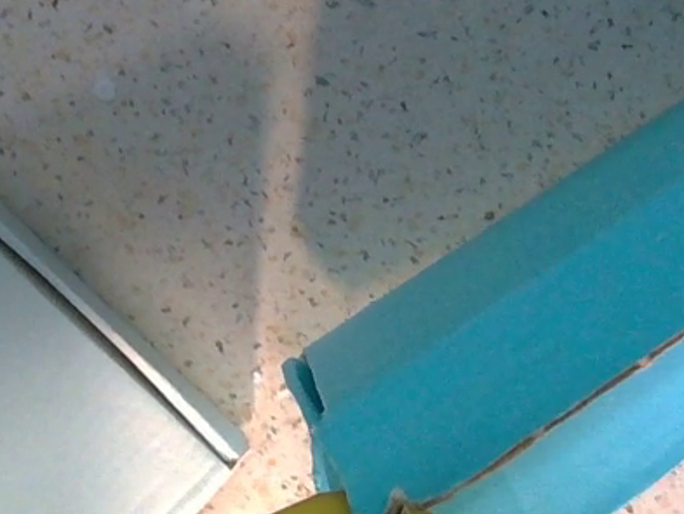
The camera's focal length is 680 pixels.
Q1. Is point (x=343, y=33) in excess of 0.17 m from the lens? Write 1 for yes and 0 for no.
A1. 1

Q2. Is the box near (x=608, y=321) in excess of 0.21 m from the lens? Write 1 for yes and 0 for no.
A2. 0

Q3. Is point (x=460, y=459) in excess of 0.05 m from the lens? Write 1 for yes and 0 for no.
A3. 1

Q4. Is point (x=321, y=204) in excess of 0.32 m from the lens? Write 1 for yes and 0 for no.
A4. 0

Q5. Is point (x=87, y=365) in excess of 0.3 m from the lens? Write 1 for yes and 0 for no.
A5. 0

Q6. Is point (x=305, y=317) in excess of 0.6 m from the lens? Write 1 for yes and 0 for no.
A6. 0

